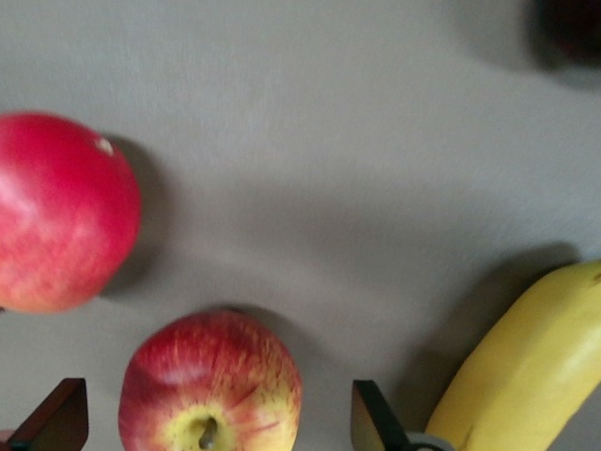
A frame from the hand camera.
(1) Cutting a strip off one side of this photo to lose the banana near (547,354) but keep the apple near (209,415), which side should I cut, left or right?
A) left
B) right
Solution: B
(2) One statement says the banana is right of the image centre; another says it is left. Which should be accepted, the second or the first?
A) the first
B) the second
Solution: A
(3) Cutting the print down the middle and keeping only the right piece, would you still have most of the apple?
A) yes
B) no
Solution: B
